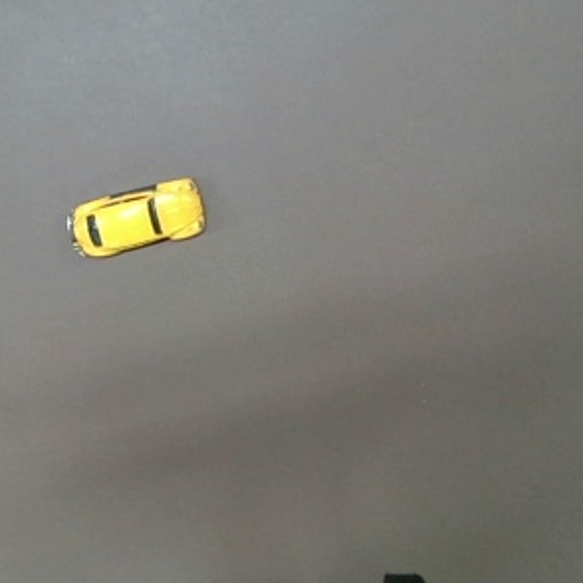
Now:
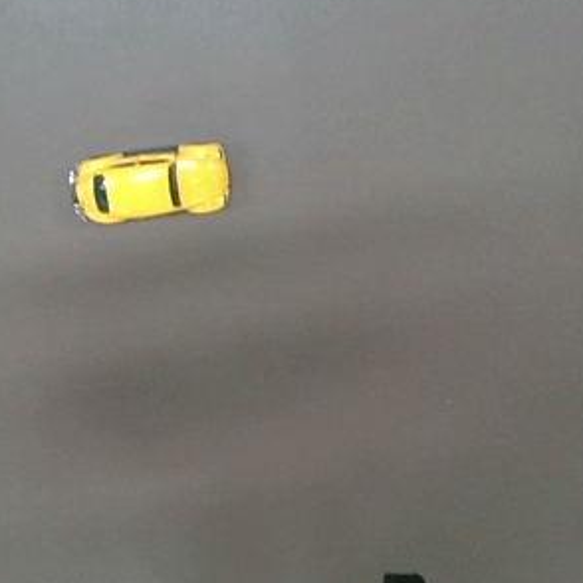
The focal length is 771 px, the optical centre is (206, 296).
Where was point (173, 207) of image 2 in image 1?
[156, 235]
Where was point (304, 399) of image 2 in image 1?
[294, 395]
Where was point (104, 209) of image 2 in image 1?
[97, 244]
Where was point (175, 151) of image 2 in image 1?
[153, 189]
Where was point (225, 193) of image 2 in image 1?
[200, 219]
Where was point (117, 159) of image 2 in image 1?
[105, 201]
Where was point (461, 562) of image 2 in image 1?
[459, 534]
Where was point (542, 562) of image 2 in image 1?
[535, 527]
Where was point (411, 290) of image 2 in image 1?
[375, 287]
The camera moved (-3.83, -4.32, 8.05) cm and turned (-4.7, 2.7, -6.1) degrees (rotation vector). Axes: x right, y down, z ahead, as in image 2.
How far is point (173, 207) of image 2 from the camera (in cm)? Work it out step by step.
Same point in image 1: (156, 235)
Lens distortion: small
With the camera's turn undone = (156, 235) rotated by (4.7, -2.7, 6.1) degrees = (129, 164)
Parallax in x = 129 - 173 = -44 px
Pixels from centre = 129 - 206 = -77 px
Depth = (focal length * move right - pixels from centre * move ahead) / parallax = (771 * (-3.83) - (-77) * 8.05) / (-44) = (-2952.93 - (-619.85)) / (-44) = -2333.08 / (-44) = 53.0 cm
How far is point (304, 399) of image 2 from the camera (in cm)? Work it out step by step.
Same point in image 1: (294, 395)
Lens distortion: small
With the camera's turn undone = (294, 395) rotated by (4.7, -2.7, 6.1) degrees = (249, 338)
Parallax in y = 338 - 399 = -61 px
Pixels from centre = 338 - 296 = 42 px
Depth = (focal length * move down - pixels from centre * move ahead) / parallax = (771 * (-4.32) - 42 * 8.05) / (-61) = (-3330.72 - 338.1) / (-61) = -3668.82 / (-61) = 60.1 cm
